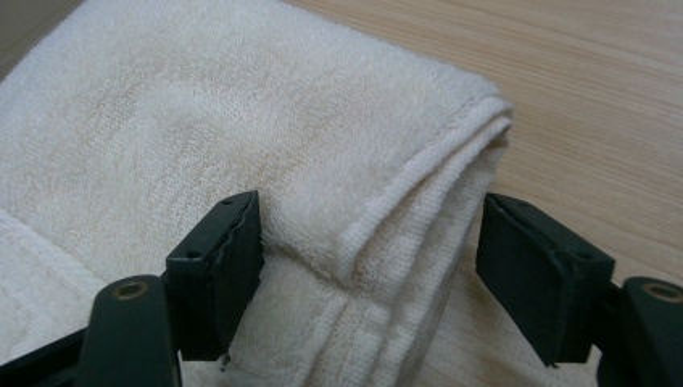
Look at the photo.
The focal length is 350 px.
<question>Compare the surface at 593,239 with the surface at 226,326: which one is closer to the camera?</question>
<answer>the surface at 226,326</answer>
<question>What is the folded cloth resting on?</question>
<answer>A wood-grain surface</answer>
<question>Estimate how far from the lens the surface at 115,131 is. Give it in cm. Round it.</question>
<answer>10 centimeters</answer>
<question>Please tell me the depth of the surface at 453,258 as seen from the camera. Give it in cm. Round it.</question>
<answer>9 centimeters</answer>
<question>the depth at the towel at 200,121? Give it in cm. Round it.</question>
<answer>10 centimeters</answer>
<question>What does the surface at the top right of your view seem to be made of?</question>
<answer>Wood or wood-look laminate</answer>
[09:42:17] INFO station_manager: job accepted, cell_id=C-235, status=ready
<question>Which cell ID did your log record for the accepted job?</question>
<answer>C-235</answer>
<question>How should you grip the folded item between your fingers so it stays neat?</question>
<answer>Pinch all the layers together gently</answer>
